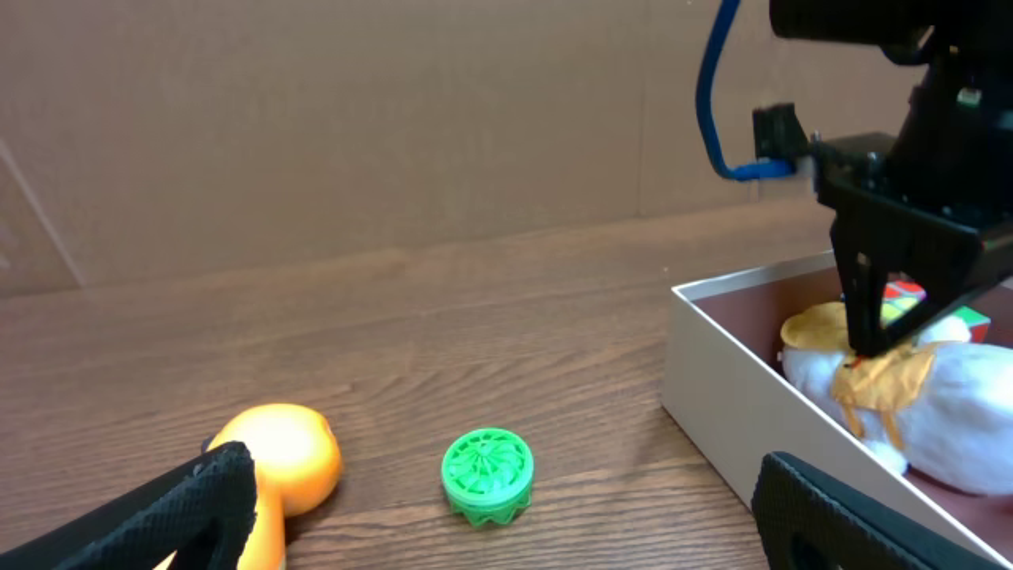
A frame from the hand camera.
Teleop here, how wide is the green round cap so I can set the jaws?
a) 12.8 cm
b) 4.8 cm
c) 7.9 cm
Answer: b
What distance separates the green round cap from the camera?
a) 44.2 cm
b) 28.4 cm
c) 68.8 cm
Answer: b
